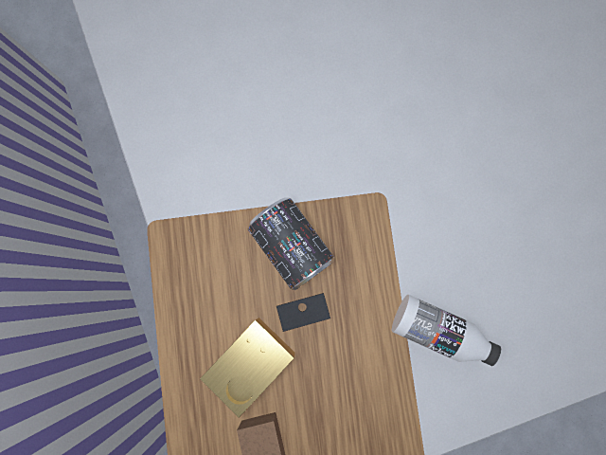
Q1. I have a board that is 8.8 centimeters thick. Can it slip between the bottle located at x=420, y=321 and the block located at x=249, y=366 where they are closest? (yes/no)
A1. yes

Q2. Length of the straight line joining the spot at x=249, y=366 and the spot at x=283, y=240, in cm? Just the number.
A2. 17.0

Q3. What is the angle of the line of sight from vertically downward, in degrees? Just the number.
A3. 7

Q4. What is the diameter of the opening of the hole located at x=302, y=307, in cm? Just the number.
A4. 1.2

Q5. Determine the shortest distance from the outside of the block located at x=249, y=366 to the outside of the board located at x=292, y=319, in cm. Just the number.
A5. 1.0

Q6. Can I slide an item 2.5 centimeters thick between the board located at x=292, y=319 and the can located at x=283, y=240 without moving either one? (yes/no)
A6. no

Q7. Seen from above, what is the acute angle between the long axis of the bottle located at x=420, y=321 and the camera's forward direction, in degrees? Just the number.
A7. 64

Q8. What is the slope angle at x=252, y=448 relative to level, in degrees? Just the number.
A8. 0

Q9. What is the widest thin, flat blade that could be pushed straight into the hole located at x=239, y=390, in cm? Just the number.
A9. 3.6

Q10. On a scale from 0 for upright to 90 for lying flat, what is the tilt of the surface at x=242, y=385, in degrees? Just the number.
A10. 90

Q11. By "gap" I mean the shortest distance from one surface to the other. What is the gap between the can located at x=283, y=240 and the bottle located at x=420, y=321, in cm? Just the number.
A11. 11.2

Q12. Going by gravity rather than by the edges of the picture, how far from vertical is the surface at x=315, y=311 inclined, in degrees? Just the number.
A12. 90

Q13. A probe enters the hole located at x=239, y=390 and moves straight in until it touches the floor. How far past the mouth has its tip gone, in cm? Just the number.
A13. 1.8

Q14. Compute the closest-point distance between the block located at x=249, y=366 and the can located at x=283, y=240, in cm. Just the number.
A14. 6.1

